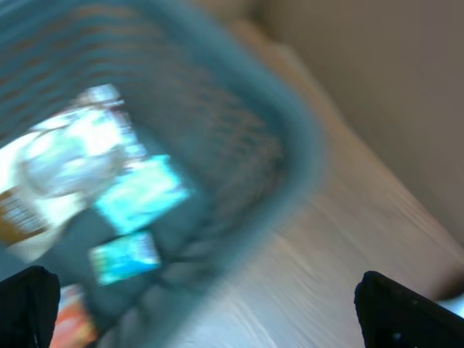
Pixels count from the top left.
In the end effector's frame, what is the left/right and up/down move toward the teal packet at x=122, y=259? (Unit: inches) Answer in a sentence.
Go 4.3 in left and 8.2 in down.
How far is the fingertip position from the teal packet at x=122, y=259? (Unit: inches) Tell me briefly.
About 13.5 in straight-line.
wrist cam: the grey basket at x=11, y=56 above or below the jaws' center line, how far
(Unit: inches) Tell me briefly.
Just 1.7 in up.
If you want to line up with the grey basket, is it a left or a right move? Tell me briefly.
Left, I think.
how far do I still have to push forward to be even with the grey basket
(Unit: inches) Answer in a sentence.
It's 9.3 in.
